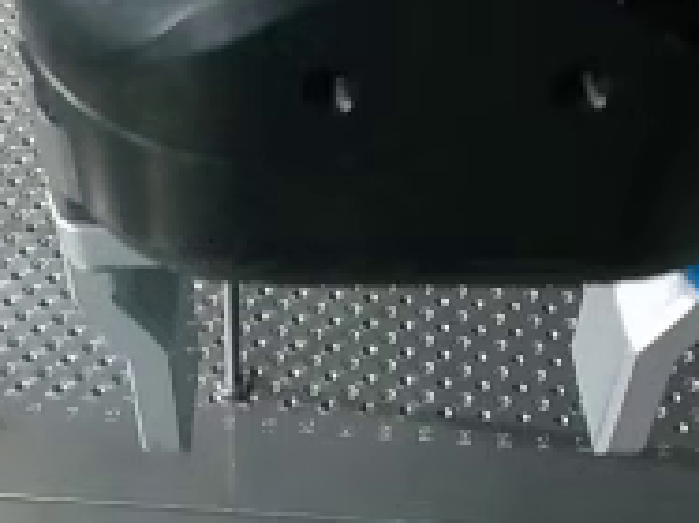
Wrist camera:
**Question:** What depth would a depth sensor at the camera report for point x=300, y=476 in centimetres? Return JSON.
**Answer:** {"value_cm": 55.1}

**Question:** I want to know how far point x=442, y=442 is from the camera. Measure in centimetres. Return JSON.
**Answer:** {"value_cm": 57.1}

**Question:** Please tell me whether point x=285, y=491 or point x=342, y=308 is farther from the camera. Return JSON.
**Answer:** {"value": "point x=342, y=308"}

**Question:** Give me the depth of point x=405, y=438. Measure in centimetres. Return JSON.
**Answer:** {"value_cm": 57.1}

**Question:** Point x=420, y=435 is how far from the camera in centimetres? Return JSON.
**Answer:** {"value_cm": 57.3}

